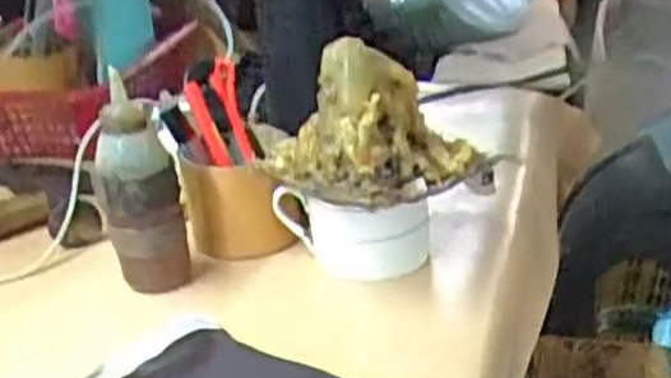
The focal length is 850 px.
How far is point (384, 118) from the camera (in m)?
0.52
